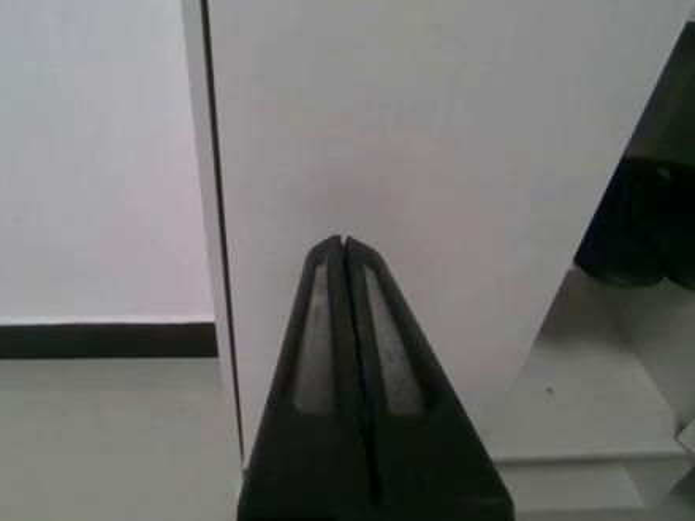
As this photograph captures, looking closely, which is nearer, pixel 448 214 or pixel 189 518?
pixel 448 214

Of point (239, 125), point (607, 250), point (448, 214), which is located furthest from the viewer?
point (607, 250)

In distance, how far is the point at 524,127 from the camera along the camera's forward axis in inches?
10.10

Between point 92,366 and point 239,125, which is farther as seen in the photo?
point 92,366

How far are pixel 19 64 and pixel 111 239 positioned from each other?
0.652 feet

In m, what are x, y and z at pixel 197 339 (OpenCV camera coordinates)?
(-0.199, 0.104, 0.664)

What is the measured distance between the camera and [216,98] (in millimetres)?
219

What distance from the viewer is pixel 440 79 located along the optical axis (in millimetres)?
230

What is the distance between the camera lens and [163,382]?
0.652 metres

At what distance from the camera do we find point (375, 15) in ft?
0.692

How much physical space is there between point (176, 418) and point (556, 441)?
16.73 inches

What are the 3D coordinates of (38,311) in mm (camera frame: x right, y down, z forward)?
(-390, 64, 618)

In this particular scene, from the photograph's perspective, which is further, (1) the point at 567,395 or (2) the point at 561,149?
(1) the point at 567,395

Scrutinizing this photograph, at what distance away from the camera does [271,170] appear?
0.799 feet

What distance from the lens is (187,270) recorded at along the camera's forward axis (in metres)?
0.604

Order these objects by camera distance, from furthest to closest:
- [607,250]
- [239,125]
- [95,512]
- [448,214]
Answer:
1. [95,512]
2. [607,250]
3. [448,214]
4. [239,125]

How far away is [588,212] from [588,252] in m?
0.119

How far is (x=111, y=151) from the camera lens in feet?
1.642

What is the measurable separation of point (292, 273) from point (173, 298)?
1.293 feet

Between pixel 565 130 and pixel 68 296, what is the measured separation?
1.895 feet

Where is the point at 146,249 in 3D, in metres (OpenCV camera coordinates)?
(-0.232, -0.013, 0.579)

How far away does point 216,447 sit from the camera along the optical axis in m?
0.596

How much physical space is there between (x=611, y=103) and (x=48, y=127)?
1.546 ft
